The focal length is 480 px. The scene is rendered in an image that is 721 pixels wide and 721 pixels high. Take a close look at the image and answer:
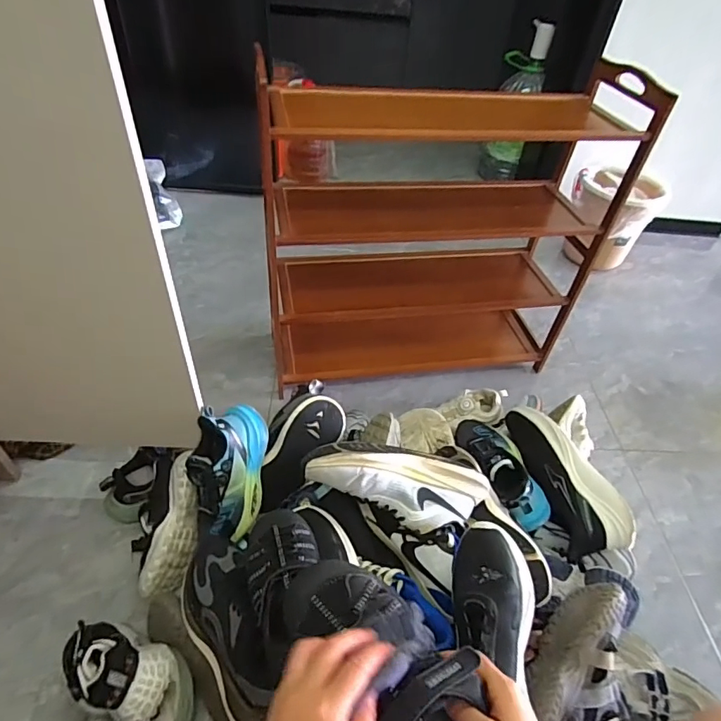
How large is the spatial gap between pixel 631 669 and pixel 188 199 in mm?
1677

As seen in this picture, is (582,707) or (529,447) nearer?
(582,707)

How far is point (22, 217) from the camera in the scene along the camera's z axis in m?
0.743

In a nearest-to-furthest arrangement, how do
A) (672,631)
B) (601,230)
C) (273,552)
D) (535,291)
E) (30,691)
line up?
(273,552)
(30,691)
(672,631)
(601,230)
(535,291)

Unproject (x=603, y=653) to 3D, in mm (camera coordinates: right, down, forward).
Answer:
(320, 387, 634)

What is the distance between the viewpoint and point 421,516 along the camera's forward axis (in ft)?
2.223

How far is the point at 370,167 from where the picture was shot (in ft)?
6.616

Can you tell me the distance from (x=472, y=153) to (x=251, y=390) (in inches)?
57.41

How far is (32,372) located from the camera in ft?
2.702

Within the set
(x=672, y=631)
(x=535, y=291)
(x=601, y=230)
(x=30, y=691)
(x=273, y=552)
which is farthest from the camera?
(x=535, y=291)

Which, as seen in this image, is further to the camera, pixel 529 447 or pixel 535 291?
pixel 535 291

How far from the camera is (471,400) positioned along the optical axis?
3.412ft

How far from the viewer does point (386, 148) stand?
1981mm

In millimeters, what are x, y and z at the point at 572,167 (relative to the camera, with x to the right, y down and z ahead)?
(674, -615, 1528)

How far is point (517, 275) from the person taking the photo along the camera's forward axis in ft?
3.783

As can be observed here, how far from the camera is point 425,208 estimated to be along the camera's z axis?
1029 mm

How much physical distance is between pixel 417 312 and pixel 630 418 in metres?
0.565

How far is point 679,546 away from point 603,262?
0.922 metres

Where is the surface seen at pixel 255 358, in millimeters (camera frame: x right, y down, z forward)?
(-259, -4, 1179)

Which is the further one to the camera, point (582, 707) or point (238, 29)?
point (238, 29)

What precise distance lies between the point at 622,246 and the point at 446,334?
2.299 ft

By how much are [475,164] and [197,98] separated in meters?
1.460

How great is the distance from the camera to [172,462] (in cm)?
81.5
